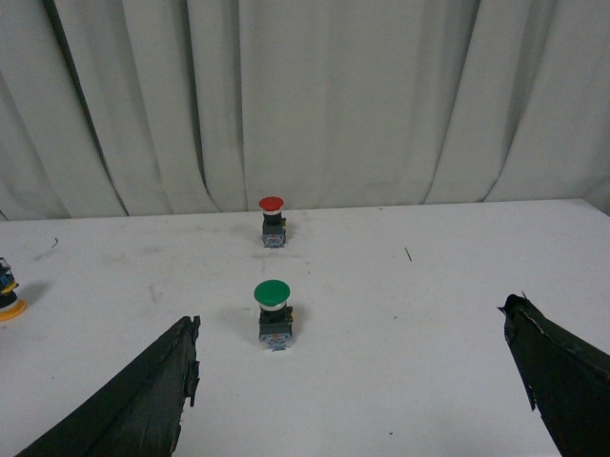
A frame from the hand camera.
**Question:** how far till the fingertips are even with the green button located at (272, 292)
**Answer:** About 24 cm, forward only.

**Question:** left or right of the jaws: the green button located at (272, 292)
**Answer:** My answer: left.

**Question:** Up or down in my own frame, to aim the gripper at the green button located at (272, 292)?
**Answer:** The gripper should go down.

